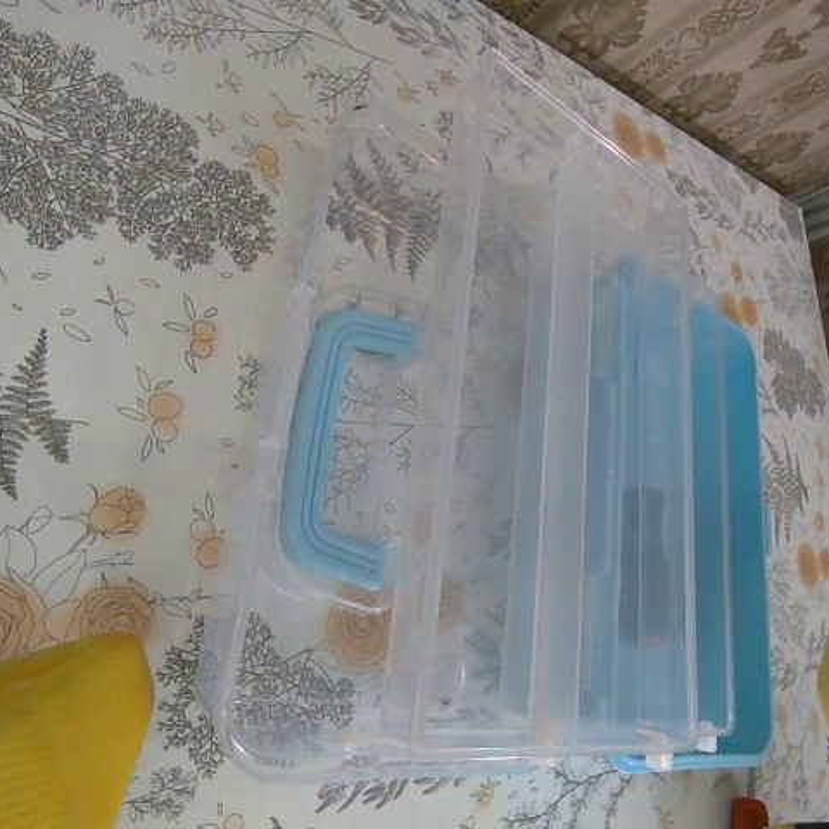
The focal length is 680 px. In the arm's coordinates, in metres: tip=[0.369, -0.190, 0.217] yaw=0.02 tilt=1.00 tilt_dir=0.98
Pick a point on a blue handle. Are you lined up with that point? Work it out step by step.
Blue handle: pixel (318, 548)
Going straight down, the gripper lands at: (109, 643)
Error right in the image ≈ 0.079 m
Error up in the image ≈ 0.039 m
Image right, in the arm's axes = (cos(yaw), sin(yaw)) = (cos(0.02), sin(0.02)) = (1.000, 0.020)
Image up, in the arm's axes = (-sin(yaw), cos(yaw)) = (-0.020, 1.000)
Move = error right × image right + error up × image up = 0.079 × (1.000, 0.020) + 0.039 × (-0.020, 1.000) = (0.078, 0.041) m
Target = tip + move = (0.369, -0.190) + (0.078, 0.041) = (0.447, -0.149) m
Distance to move = √(0.078² + 0.041²) = 0.088 m
Lined up (within 0.02 m)? 0.088 ≥ 0.02, so no
